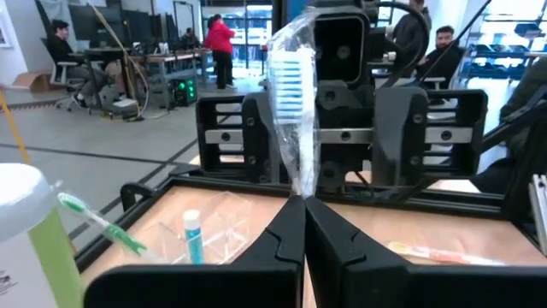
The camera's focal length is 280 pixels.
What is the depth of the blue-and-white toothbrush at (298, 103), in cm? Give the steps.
True size: about 1.7 cm
Endpoints: (269, 103), (315, 103)
Size in the image = 315 - 269 = 46 px
Depth = focal length * true size / size in the image = 280 * 1.7 / 46 = 10.3 cm
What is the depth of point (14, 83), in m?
4.92
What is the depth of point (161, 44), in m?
4.48
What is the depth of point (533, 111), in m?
0.46
